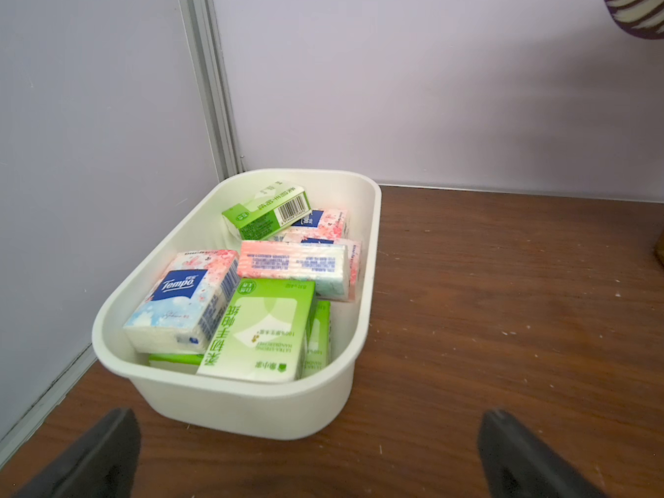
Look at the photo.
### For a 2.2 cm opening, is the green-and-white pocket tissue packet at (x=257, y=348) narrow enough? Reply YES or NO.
NO.

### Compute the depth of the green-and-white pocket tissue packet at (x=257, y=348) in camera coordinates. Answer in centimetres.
18.6 cm.

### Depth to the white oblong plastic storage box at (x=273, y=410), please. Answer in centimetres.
17.7 cm.

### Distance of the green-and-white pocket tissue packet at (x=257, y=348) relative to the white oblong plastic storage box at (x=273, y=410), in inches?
1.2 in.

